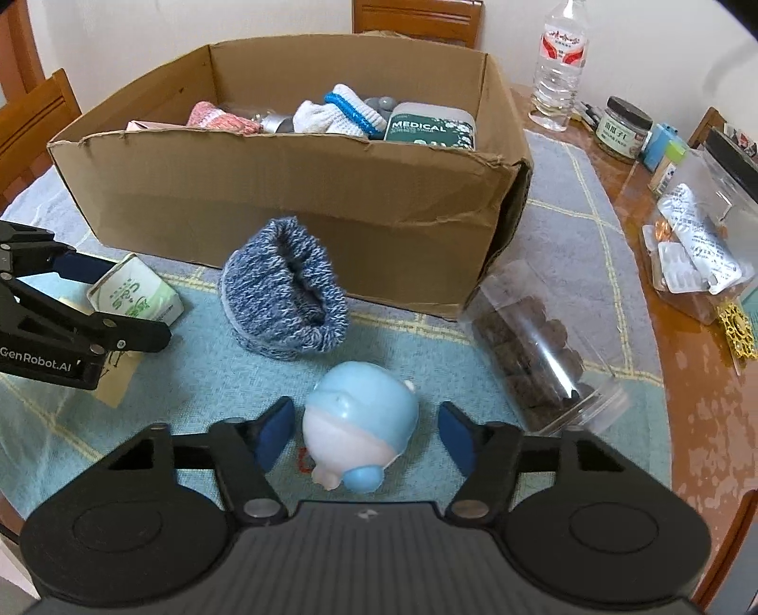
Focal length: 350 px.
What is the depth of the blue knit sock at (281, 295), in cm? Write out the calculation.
Real size ≈ 5.1 cm
Edges: (254, 234), (308, 355)
Size in the image = √((308 − 254)² + (355 − 234)²) = 133 px
Distance = focal length × real size / size in the image = 350 × 5.1 / 133 = 13.4 cm
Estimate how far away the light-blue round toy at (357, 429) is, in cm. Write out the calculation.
Real size ≈ 4.0 cm
Edges: (305, 404), (404, 453)
Size in the image = √((404 − 305)² + (453 − 404)²) = 110 px
Distance = focal length × real size / size in the image = 350 × 4.0 / 110 = 12.7 cm
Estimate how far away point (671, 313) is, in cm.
21.1
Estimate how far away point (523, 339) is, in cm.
15.3
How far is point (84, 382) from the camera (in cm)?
11.0
